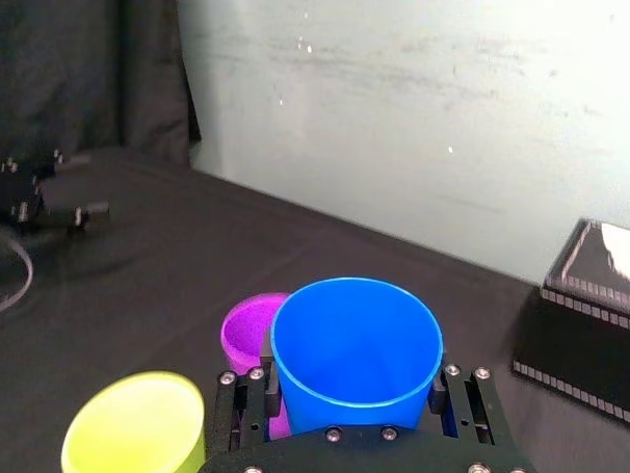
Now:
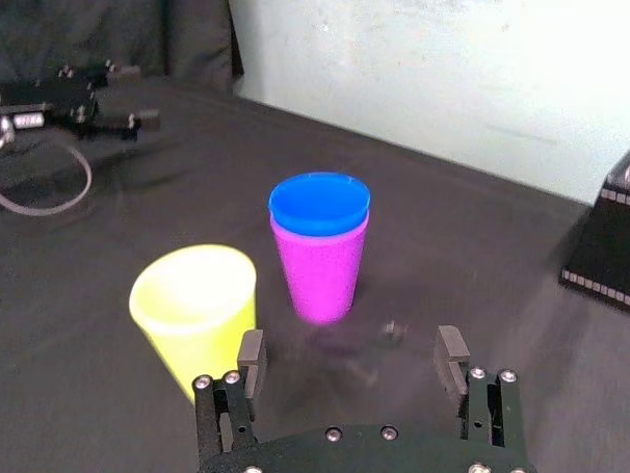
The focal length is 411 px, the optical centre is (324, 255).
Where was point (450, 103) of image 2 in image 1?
[401, 174]
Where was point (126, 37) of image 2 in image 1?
[79, 111]
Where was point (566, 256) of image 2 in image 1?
[516, 346]
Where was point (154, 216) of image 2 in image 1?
[101, 311]
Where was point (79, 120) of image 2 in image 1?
[21, 218]
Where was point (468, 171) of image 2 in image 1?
[420, 250]
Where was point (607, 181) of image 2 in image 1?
[547, 283]
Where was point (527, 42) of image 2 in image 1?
[468, 123]
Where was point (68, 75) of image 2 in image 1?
[11, 169]
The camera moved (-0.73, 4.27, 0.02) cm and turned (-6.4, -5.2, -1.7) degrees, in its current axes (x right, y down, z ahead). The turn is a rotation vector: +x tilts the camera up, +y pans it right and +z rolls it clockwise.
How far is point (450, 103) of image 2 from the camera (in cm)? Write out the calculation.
In image 1: (401, 174)
Lens distortion: small
Without the rotation = (401, 174) rotated by (6.4, 5.2, 1.7) degrees = (447, 126)
Disparity in y = 126 - 103 = 23 px
Pixels from centre = 126 - 255 = -129 px
Depth = (focal length × move down - pixels from centre × move ahead) / disparity = (411 × 4.27 - (-129) × 0.02) / 23 = (1754.97 - (-2.58)) / 23 = 1757.55 / 23 = 76.4 cm
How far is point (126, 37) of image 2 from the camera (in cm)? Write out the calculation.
In image 1: (79, 111)
Lens distortion: small
Without the rotation = (79, 111) rotated by (6.4, 5.2, 1.7) degrees = (122, 59)
Disparity in y = 59 - 37 = 22 px
Pixels from centre = 59 - 255 = -196 px
Depth = (focal length × move down - pixels from centre × move ahead) / disparity = (411 × 4.27 - (-196) × 0.02) / 22 = (1754.97 - (-3.92)) / 22 = 1758.89 / 22 = 79.9 cm
